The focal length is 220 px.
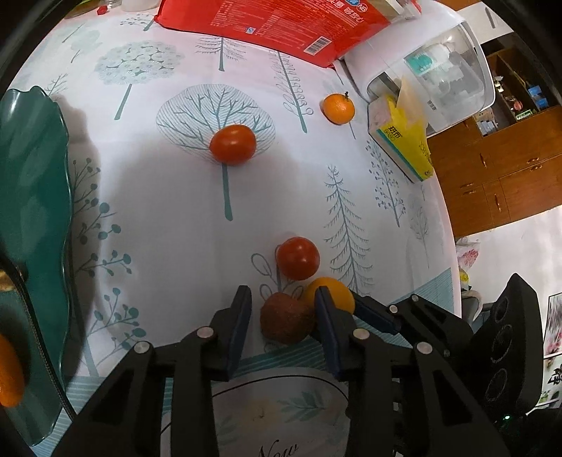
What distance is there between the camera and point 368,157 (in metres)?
0.254

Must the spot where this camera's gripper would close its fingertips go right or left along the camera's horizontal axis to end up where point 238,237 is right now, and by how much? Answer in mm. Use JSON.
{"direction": "left", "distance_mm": 26}

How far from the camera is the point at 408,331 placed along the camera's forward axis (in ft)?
0.441

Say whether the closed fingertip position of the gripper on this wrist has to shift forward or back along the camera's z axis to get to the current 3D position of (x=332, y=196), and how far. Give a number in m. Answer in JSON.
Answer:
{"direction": "forward", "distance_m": 0.062}

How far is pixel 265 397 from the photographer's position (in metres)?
0.117

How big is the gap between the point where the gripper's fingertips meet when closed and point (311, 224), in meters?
0.066

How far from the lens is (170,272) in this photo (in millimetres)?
108

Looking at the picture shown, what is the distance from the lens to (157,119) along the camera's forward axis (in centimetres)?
11.8

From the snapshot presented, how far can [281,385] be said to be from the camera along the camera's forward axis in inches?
4.93

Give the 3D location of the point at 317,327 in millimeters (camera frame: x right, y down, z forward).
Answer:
(25, 59, 132)

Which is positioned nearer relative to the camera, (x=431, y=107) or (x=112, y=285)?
(x=112, y=285)

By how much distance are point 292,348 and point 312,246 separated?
2.85 inches

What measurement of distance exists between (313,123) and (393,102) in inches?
7.25

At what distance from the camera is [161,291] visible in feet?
0.337

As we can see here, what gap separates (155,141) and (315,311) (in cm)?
14.4

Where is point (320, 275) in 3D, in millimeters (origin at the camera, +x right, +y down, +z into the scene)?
(32, 29, 164)

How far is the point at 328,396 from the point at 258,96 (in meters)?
0.278

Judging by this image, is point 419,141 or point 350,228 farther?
point 419,141

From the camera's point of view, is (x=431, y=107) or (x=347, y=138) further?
(x=431, y=107)

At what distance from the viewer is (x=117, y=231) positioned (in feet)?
0.311

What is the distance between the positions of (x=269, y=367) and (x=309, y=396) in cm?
4.8

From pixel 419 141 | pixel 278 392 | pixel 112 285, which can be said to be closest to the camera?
pixel 112 285

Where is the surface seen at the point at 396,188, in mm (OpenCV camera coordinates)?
(172, -73, 280)

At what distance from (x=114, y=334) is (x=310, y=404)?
0.481 ft

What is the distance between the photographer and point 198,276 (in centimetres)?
11.6

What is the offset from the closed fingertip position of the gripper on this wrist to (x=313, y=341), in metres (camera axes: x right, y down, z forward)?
(0.025, 0.042, 0.017)

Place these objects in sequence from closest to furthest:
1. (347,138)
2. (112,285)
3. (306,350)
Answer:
(112,285) < (306,350) < (347,138)
